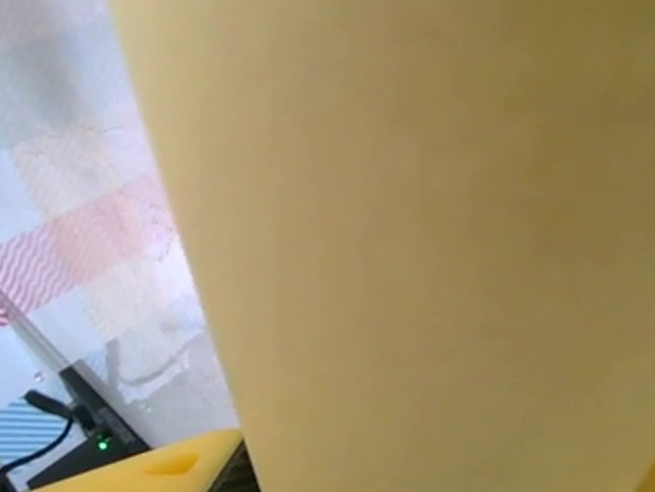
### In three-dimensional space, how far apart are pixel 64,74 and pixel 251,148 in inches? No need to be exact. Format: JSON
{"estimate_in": 8}

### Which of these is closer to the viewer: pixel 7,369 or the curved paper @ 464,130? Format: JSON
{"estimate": "curved paper @ 464,130"}

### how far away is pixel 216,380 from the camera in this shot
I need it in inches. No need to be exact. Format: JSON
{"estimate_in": 10}

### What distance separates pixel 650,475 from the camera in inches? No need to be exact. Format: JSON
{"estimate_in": 3}

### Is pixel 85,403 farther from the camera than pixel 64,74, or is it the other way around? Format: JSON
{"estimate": "pixel 85,403"}

